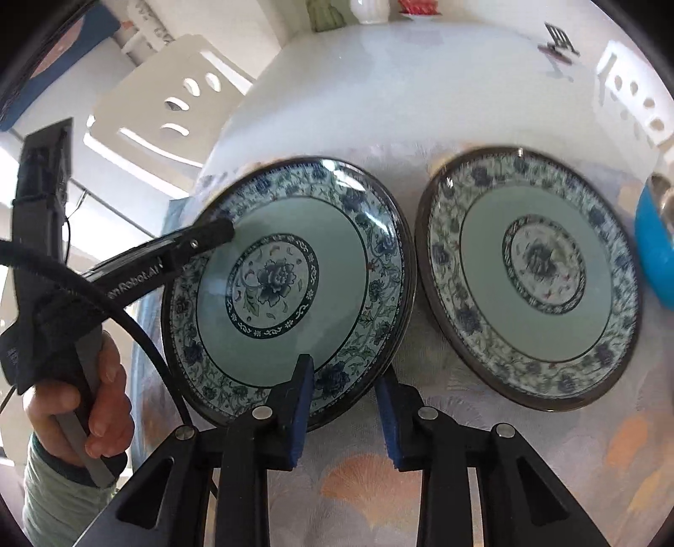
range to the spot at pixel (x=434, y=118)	0.191 meters
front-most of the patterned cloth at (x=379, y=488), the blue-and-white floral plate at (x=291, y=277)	the patterned cloth
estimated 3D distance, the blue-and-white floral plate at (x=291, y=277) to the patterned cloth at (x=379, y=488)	0.138 meters
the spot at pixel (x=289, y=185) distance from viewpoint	0.173 meters
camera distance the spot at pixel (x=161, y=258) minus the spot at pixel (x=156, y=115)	-0.147 meters
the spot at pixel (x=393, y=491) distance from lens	0.111 meters
